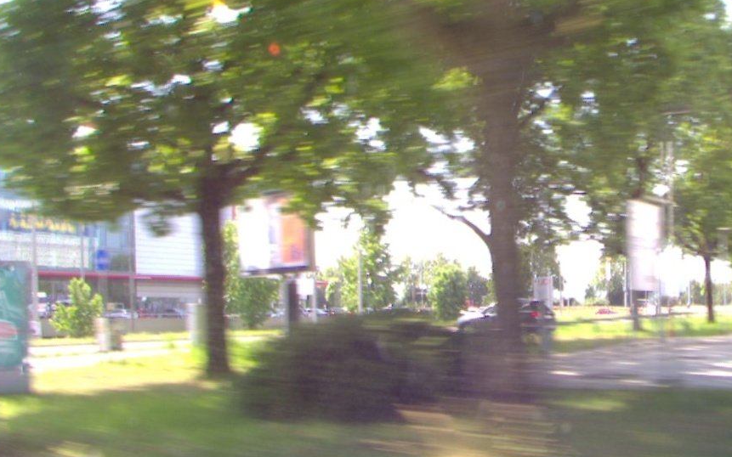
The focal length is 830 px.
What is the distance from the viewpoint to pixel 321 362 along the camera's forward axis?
10.5 m

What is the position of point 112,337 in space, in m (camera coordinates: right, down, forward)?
(-6.58, 2.83, 23.27)

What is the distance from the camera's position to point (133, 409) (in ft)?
39.8

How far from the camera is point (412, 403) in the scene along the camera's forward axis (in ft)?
35.8

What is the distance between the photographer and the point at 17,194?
1662cm

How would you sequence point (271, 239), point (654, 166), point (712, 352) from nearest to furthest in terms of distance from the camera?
point (712, 352) < point (271, 239) < point (654, 166)

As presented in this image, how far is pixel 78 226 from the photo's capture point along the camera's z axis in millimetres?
17534

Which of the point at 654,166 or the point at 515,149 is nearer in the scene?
the point at 515,149

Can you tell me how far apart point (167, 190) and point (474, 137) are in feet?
42.0

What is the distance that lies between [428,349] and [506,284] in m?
5.33

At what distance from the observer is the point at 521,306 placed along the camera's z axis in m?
5.99

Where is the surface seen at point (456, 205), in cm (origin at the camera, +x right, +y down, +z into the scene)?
(250, -61, 2322)

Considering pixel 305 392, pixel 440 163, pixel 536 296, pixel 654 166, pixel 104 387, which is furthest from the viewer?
pixel 654 166

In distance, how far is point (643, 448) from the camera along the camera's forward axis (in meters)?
6.90

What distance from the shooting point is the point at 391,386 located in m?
10.4

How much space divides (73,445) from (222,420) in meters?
2.05

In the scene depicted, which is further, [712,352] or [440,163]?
[440,163]

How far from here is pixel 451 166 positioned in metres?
22.9

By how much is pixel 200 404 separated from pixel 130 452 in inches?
163

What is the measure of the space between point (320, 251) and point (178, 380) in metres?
12.5

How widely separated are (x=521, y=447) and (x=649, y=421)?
3.66 m

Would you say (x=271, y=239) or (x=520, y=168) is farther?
(x=271, y=239)

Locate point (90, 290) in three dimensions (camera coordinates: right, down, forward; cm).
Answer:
(-1962, 451, 6459)
